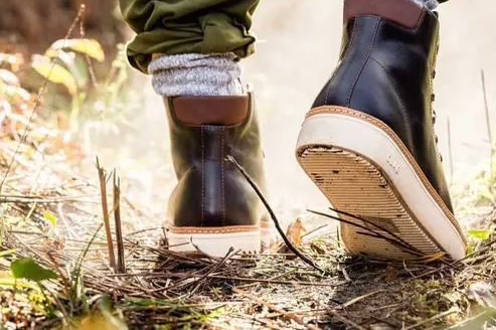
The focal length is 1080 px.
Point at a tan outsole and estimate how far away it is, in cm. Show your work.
Location: (365, 204)
Edges: (310, 147), (417, 257)
Span in the image = sqrt((417 - 310)^2 + (257 - 147)^2) = 153 px
Actual span: about 12.4 cm
Depth = focal length * actual span / span in the image = 1080 * 12.4 / 153 = 87.5 cm
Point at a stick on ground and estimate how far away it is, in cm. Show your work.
Location: (273, 215)
Edges: (229, 155), (322, 273)
Span in the image = sqrt((322 - 229)^2 + (273 - 155)^2) = 150 px
Actual span: about 11.5 cm
Depth = focal length * actual span / span in the image = 1080 * 11.5 / 150 = 82.8 cm
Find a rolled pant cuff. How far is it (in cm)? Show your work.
Location: (191, 40)
Edges: (126, 49), (252, 32)
Span in the image = sqrt((252 - 126)^2 + (49 - 32)^2) = 127 px
Actual span: about 11.9 cm
Depth = focal length * actual span / span in the image = 1080 * 11.9 / 127 = 101.2 cm
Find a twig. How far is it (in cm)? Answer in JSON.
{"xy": [37, 102], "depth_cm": 110.6}
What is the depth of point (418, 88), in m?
0.921
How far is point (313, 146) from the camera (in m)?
0.848
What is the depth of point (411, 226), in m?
0.898
